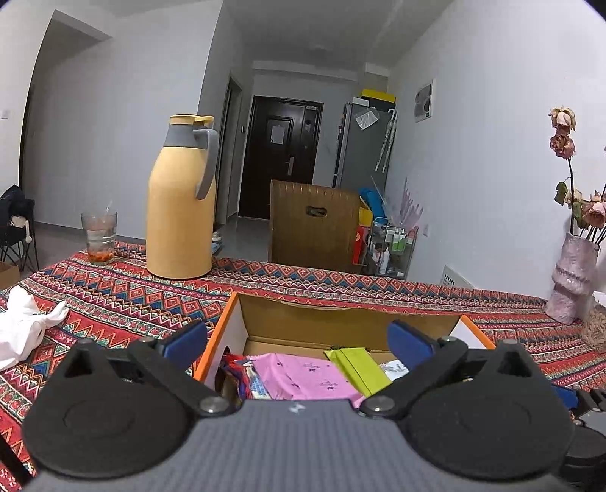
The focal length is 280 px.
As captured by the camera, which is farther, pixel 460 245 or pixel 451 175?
pixel 451 175

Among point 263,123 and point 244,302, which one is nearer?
point 244,302

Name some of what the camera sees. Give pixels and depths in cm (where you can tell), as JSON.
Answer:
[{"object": "green packet", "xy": [358, 365], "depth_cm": 29.4}, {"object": "pink packet", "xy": [307, 377], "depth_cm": 20.4}, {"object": "open cardboard box", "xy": [333, 326], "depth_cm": 36.2}, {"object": "glass", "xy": [99, 237]}, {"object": "yellow thermos jug", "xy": [182, 204], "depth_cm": 47.4}, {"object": "white cloth", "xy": [23, 326]}]

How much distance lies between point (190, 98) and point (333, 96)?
9.199ft

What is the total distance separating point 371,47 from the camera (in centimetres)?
273.5

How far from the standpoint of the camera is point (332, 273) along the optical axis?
2.090ft

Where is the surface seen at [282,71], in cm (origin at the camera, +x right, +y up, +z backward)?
(-26.2, 299.9, -397.4)

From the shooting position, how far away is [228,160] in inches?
147.18

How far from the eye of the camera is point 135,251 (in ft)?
1.97

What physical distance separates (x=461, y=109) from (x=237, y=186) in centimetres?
381.8

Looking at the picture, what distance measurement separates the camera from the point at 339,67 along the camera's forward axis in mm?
3735

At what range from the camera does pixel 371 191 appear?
8.770ft

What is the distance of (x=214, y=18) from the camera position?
202.0cm

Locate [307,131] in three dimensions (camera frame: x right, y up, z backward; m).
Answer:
(0.147, 2.059, -4.486)

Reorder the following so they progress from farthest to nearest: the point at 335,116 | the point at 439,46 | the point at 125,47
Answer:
the point at 335,116, the point at 125,47, the point at 439,46

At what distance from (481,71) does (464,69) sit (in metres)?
0.23

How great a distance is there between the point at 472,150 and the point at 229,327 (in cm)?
160.0

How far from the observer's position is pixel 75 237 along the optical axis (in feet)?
8.54
